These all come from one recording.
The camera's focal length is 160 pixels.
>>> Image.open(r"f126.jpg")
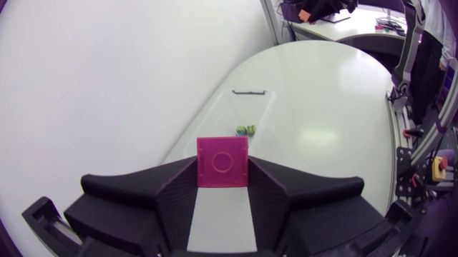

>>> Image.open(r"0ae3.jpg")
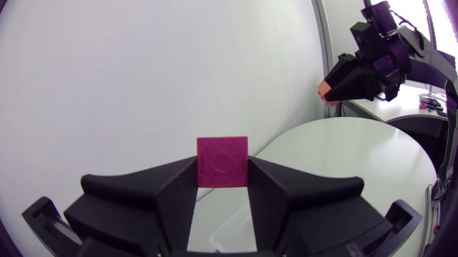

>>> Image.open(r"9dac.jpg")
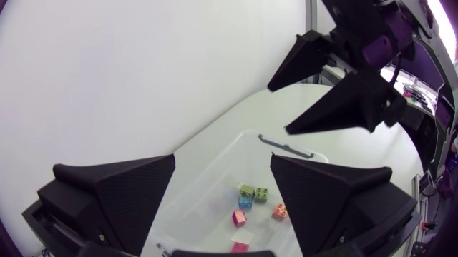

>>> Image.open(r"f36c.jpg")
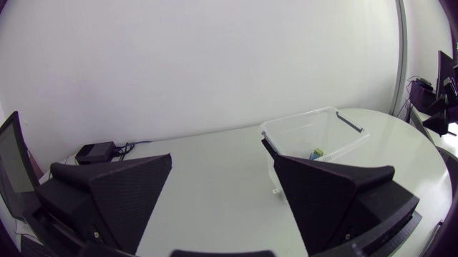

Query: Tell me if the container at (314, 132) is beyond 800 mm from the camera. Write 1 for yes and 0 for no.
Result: 0
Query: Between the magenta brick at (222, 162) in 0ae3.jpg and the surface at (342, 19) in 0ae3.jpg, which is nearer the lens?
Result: The magenta brick at (222, 162) in 0ae3.jpg is nearer.
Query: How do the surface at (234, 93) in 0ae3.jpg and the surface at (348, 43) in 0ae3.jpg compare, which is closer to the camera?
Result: Looks like the surface at (234, 93) in 0ae3.jpg.
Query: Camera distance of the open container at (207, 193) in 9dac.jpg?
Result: 277 mm from the camera.
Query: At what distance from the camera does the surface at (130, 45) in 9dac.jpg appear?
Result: Maybe 334 mm.
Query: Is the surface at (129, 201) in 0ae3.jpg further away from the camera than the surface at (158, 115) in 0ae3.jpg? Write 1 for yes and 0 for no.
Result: 0
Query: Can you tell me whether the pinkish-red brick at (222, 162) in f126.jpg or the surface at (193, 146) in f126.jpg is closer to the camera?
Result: The pinkish-red brick at (222, 162) in f126.jpg is closer.
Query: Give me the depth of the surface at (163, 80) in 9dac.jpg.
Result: 449 mm or so.
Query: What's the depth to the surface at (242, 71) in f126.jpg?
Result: It's roughly 948 mm from the lens.
